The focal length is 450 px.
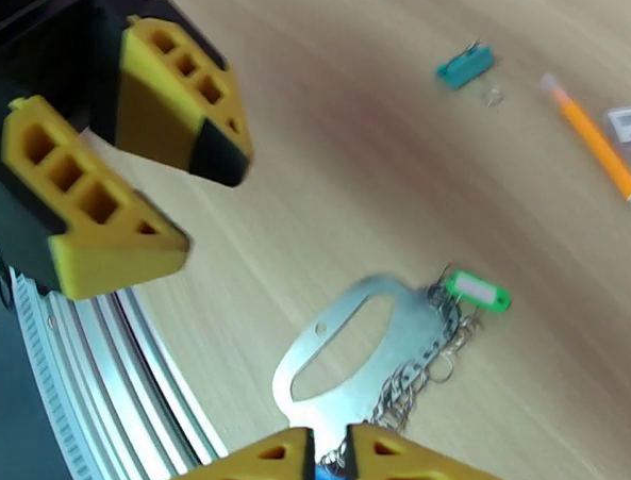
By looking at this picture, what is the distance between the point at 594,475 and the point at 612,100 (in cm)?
30.7

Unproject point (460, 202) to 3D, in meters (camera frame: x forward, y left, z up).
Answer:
(0.323, -0.108, 0.027)

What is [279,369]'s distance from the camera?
0.315 m

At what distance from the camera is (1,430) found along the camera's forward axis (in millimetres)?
364

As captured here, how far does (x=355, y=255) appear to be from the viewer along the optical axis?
332 mm

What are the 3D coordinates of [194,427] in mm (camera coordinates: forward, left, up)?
(316, 94, -146)

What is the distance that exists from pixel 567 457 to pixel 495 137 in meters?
0.251

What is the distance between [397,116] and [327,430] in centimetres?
25.5

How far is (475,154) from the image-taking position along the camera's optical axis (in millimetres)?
334

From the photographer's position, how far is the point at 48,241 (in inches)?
3.67

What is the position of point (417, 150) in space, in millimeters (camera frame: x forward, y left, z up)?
(350, -82, 71)

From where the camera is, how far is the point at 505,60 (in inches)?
14.14

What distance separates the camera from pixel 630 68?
319 mm

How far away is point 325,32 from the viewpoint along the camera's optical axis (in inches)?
16.94

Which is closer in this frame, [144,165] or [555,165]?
[555,165]

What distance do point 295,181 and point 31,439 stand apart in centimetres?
37.7

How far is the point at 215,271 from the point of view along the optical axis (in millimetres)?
360

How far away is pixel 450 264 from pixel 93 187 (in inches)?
10.13

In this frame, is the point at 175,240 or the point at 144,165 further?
the point at 144,165

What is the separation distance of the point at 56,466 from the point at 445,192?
435mm

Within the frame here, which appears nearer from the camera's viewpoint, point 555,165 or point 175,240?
point 175,240

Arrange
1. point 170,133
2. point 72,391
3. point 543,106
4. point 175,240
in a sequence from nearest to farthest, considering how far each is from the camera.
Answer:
point 175,240 < point 170,133 < point 543,106 < point 72,391

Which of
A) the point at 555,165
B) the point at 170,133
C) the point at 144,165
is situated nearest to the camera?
the point at 170,133
